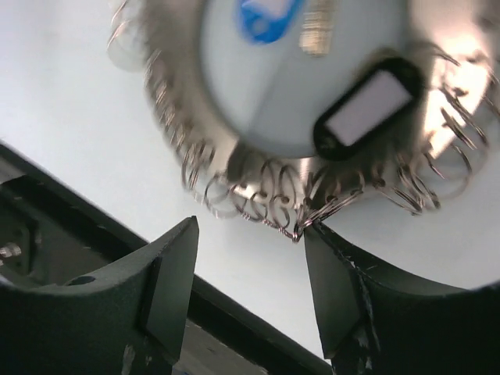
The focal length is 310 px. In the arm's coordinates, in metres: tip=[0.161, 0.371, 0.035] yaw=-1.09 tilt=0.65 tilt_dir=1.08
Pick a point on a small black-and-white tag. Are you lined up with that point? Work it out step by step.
Small black-and-white tag: at (367, 105)
Going straight down, the gripper lands at: (262, 212)
Offset right in the image ≈ 0.047 m
Offset up in the image ≈ 0.057 m
Image right, in the arm's axes = (cos(yaw), sin(yaw)) = (cos(-1.09), sin(-1.09)) = (0.462, -0.887)
Image up, in the arm's axes = (-sin(yaw), cos(yaw)) = (0.887, 0.462)
Move = offset right * image right + offset up * image up = 0.047 * (0.462, -0.887) + 0.057 * (0.887, 0.462) = (0.072, -0.015) m
Target = tip + move = (0.161, 0.371) + (0.072, -0.015) = (0.233, 0.356) m
Length of the move = sqrt(0.072^2 + (-0.015)^2) = 0.074 m
Lined up (within 0.02 m)? 0.074 >= 0.02, so no
